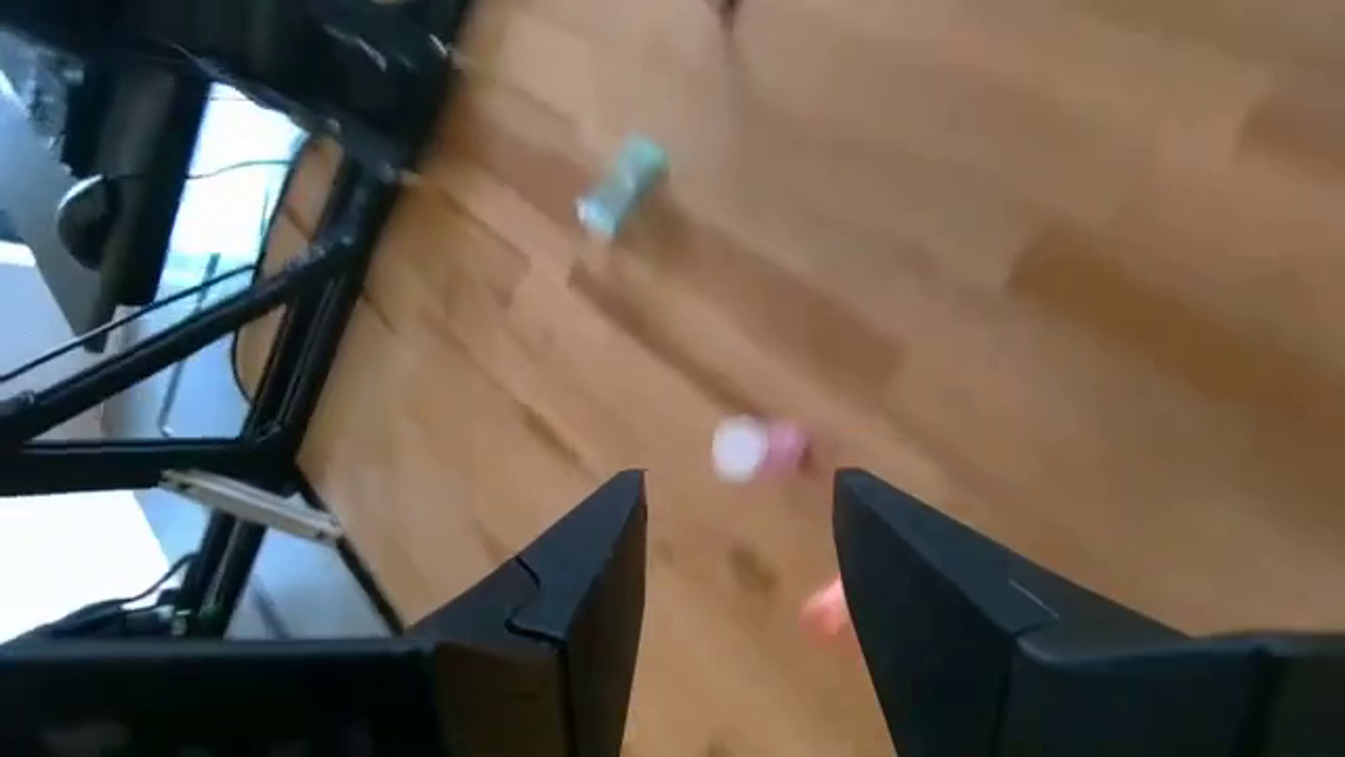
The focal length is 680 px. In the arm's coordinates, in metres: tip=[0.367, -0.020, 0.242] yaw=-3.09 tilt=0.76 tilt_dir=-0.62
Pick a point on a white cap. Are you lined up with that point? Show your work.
White cap: at (740, 434)
Going straight down, the gripper lands at: (1034, 456)
Error right in the picture ~ -0.115 m
Error up in the picture ~ 0.010 m
Picture right, in the arm's axes = (cos(yaw), sin(yaw)) = (cos(-3.09), sin(-3.09)) = (-0.999, -0.052)
Picture up, in the arm's axes = (-sin(yaw), cos(yaw)) = (0.052, -0.999)
Move = error right * picture right + error up * picture up = -0.115 * (-0.999, -0.052) + 0.010 * (0.052, -0.999) = (0.115, -0.004) m
Target = tip + move = (0.367, -0.020) + (0.115, -0.004) = (0.482, -0.024) m
Distance to move = sqrt(0.115**2 + (-0.004)**2) = 0.115 m
Lined up (within 0.02 m)? 0.115 >= 0.02, so no
